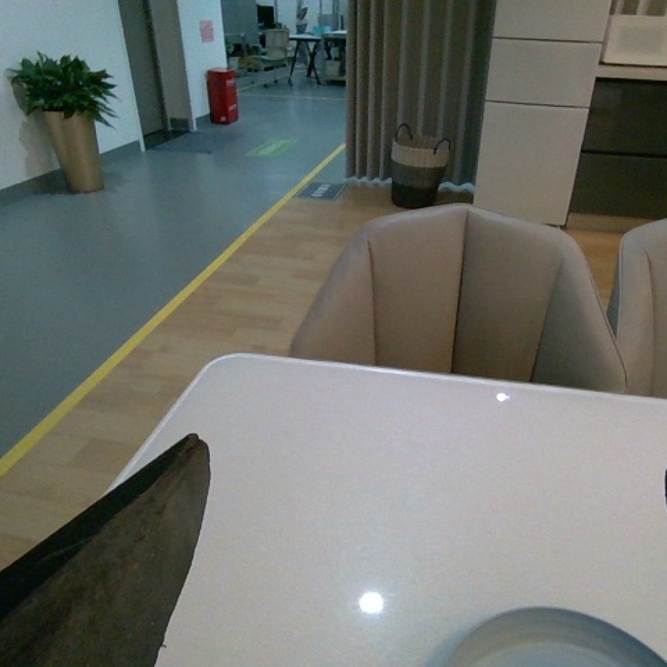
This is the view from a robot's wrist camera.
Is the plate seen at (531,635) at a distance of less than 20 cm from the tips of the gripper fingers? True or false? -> False
